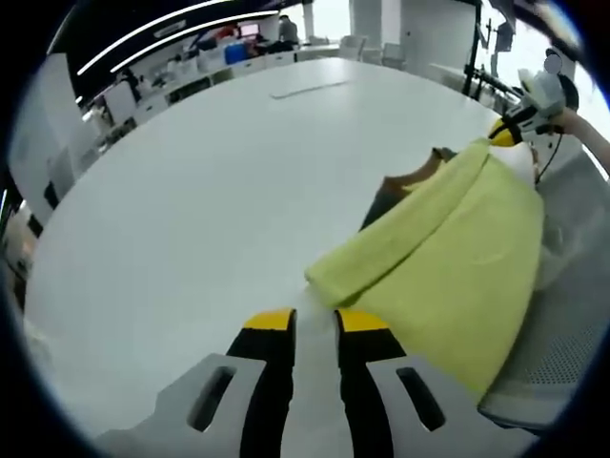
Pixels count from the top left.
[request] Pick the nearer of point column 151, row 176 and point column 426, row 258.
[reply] Point column 426, row 258 is nearer the lens.
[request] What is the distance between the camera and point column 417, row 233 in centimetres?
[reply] 16.1 centimetres, roughly.
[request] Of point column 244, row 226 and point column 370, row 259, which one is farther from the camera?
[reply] It's point column 244, row 226.
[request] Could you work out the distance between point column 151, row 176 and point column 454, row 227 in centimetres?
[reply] Close to 45.4 centimetres.
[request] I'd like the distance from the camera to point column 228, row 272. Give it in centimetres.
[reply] That's 15.8 centimetres.
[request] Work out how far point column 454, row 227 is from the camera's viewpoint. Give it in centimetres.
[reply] Approximately 16.1 centimetres.
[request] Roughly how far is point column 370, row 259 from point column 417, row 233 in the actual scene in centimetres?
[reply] About 5.4 centimetres.
